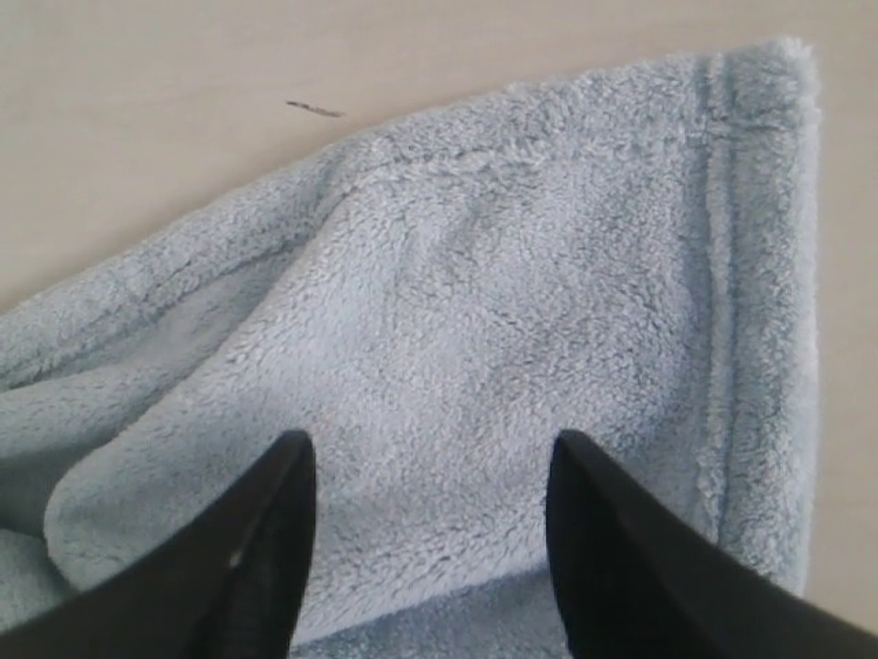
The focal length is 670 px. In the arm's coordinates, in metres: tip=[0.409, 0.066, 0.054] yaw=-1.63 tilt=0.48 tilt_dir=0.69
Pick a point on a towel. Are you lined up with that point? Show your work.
Towel: pixel (511, 267)
Going straight down, the gripper lands at: (502, 426)
Error right in the image: about 0.001 m
Error up in the image: about 0.040 m
Image right, in the arm's axes = (cos(yaw), sin(yaw)) = (cos(-1.63), sin(-1.63)) = (-0.059, -0.998)
Image up, in the arm's axes = (-sin(yaw), cos(yaw)) = (0.998, -0.059)
Move = error right * image right + error up * image up = 0.001 * (-0.059, -0.998) + 0.040 * (0.998, -0.059) = (0.040, -0.003) m
New position = tip + move = (0.409, 0.066) + (0.040, -0.003) = (0.449, 0.063) m
Distance to move = sqrt(0.040^2 + (-0.003)^2) = 0.040 m
Lined up (within 0.02 m)? 0.040 >= 0.02, so no
